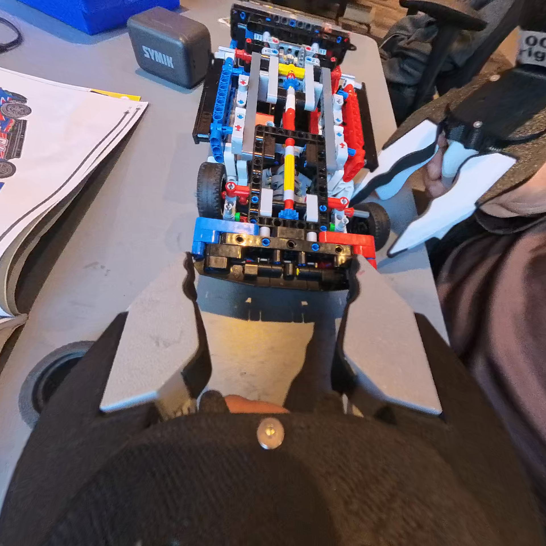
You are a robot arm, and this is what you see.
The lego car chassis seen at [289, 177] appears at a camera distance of 15.5cm.
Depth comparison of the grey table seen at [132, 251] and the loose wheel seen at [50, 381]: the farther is the grey table.
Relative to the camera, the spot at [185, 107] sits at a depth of 26.9cm.
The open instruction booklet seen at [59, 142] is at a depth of 20.4cm.
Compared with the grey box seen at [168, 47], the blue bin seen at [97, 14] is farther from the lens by 4.0cm.
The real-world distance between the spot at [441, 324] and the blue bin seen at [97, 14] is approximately 53.1cm.
